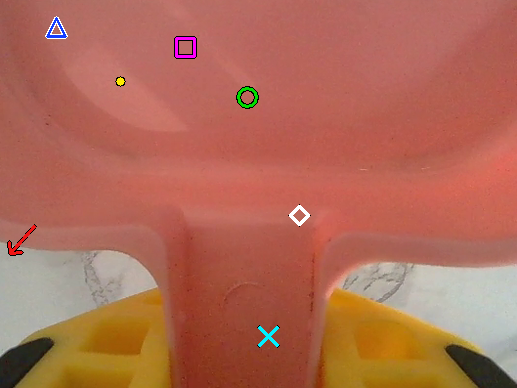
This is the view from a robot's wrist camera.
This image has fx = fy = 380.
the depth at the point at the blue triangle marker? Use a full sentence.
In camera coordinates, the point at the blue triangle marker has a depth of 3.3 inches.
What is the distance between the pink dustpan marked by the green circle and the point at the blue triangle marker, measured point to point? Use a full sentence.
The distance separating the pink dustpan marked by the green circle and the point at the blue triangle marker is roughly 1.8 inches.
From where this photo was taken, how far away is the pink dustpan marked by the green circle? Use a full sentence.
The camera's distance to the pink dustpan marked by the green circle comes out to 3.4 inches.
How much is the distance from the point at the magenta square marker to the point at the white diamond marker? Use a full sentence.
The point at the magenta square marker and the point at the white diamond marker sit about 1.9 inches from each other.
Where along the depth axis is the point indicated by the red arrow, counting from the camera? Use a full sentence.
The camera is separated from the point indicated by the red arrow by 5.2 inches.
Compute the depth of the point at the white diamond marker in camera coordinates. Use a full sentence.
The point at the white diamond marker sits 2.4 inches from the camera.
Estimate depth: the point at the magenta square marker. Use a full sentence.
The point at the magenta square marker lies at roughly 3.3 inches from the camera.
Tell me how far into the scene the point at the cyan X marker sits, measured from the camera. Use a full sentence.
The distance from the camera to the point at the cyan X marker is 2.4 inches.
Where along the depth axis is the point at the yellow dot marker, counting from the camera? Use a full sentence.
In camera coordinates, the point at the yellow dot marker has a depth of 3.4 inches.
